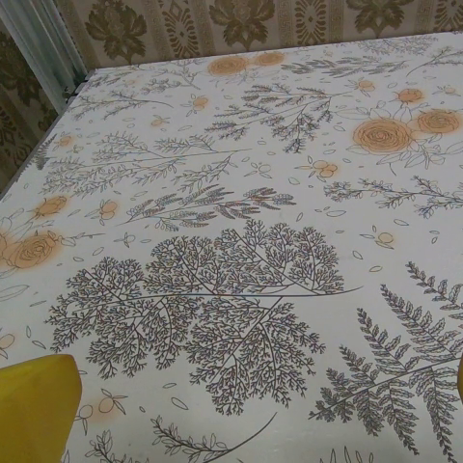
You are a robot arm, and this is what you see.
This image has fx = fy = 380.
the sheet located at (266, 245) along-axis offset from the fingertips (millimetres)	117
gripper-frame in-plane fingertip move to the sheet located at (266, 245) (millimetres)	right 3 / down 27
